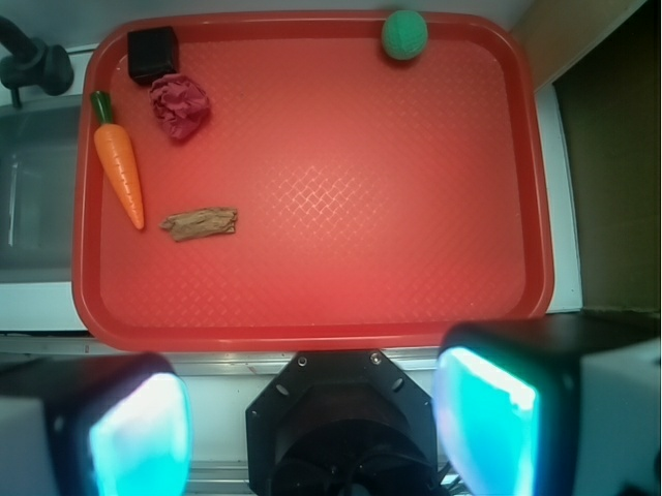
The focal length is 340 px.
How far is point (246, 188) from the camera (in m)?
0.290
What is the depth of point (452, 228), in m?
0.288
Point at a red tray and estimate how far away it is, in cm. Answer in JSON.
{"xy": [383, 180], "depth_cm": 29.1}
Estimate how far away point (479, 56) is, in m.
0.305
